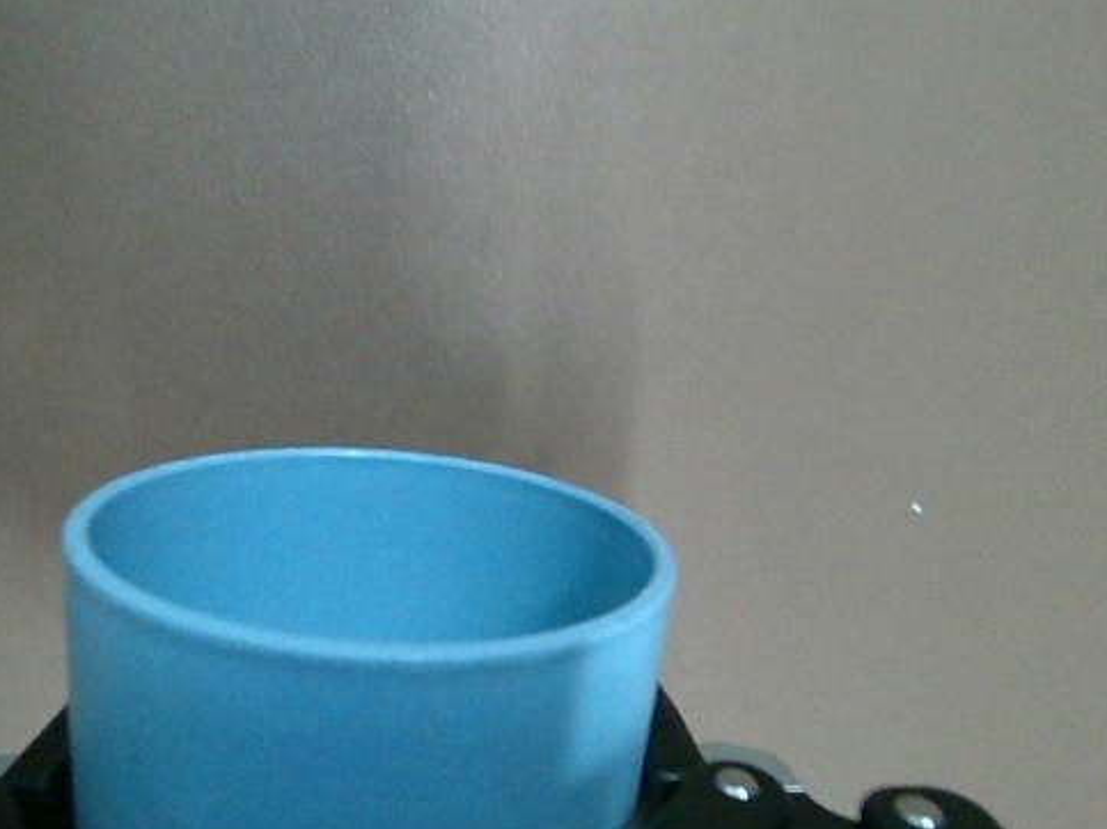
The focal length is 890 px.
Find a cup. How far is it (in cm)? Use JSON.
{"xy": [365, 669], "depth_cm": 8.7}
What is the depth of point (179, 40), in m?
0.180
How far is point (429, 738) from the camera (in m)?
0.089
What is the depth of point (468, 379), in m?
0.187
